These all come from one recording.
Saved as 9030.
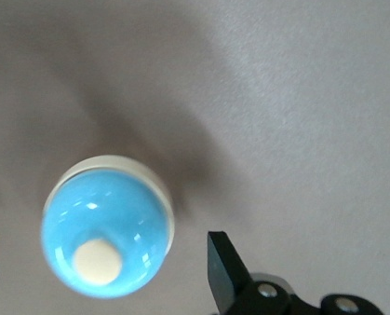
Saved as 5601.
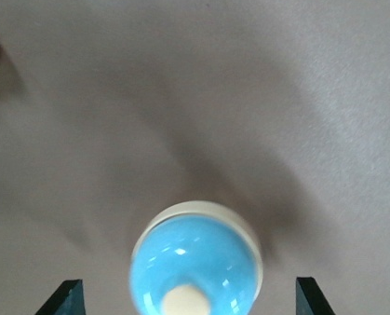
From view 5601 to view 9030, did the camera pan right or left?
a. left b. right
b
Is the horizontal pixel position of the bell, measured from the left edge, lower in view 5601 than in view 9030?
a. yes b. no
b
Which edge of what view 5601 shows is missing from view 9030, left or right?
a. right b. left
b
